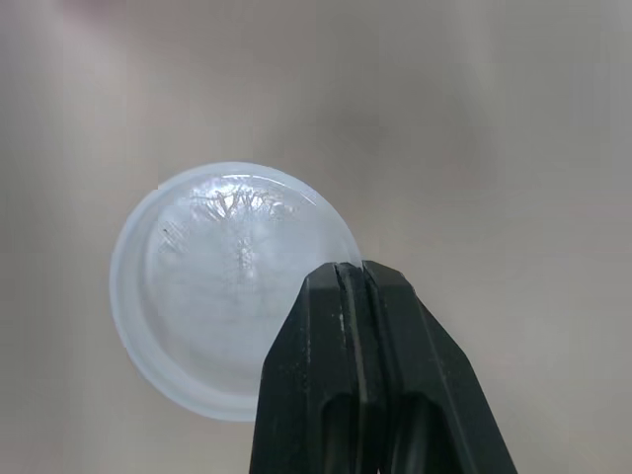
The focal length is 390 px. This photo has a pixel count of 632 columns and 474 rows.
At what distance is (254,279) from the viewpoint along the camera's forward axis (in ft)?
0.370

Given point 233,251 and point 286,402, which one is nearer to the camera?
point 286,402

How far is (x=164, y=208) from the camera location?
0.113m

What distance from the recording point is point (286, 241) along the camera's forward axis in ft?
0.370

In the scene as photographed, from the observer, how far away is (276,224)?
11.3 cm

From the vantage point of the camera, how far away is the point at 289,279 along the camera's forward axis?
11.3 centimetres

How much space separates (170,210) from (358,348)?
0.246 ft

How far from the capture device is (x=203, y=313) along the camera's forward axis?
0.111 metres

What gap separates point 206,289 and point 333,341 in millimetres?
59

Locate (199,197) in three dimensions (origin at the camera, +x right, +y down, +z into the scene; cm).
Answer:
(-3.5, -1.2, 11.3)

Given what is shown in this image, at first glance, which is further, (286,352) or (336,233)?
(336,233)

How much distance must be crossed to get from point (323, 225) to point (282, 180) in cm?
1.8

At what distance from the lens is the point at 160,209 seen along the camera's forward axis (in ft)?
0.370

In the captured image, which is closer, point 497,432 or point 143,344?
point 497,432

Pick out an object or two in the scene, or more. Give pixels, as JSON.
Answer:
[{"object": "clear lid", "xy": [218, 265]}]

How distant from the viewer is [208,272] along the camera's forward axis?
0.112 m

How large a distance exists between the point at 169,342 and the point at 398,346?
7.5cm

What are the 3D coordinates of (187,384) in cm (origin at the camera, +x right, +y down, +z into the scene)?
(-3.7, 4.2, 10.8)
